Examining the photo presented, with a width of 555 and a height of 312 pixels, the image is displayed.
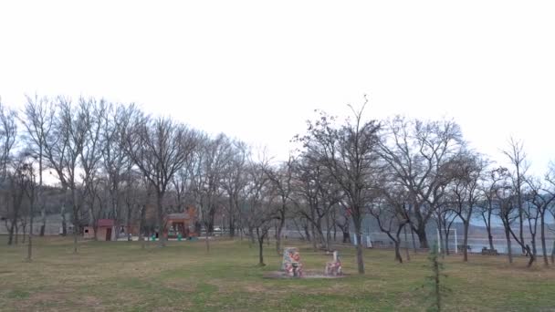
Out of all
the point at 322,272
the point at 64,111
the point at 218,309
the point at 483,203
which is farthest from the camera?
the point at 64,111

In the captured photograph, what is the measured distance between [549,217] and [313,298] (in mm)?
38102

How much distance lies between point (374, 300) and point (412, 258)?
20627 millimetres

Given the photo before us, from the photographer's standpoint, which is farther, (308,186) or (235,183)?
(235,183)

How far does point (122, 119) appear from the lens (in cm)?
5209

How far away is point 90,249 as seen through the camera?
40875 mm

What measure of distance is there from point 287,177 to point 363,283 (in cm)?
2445

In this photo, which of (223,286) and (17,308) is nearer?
(17,308)

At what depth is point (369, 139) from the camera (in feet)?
71.5

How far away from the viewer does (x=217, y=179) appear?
59.2 meters

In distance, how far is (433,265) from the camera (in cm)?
693

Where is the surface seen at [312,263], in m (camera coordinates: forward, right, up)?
(26.94, 1.94, -5.92)

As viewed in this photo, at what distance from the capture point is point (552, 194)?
85.9ft

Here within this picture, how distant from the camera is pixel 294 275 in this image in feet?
63.2

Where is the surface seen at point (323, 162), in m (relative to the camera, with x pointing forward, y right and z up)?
(25.00, 2.36, -0.35)

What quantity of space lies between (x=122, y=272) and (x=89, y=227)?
132 ft

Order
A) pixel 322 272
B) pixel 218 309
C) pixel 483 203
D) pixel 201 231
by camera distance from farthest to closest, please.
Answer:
pixel 201 231
pixel 483 203
pixel 322 272
pixel 218 309

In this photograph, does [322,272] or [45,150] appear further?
[45,150]

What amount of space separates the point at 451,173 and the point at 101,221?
38810 millimetres

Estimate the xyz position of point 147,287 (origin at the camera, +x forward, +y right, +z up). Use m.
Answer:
(15.69, -4.18, -4.24)

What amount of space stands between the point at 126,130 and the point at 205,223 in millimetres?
12672

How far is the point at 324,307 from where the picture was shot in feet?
39.2

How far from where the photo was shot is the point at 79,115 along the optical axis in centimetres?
5122
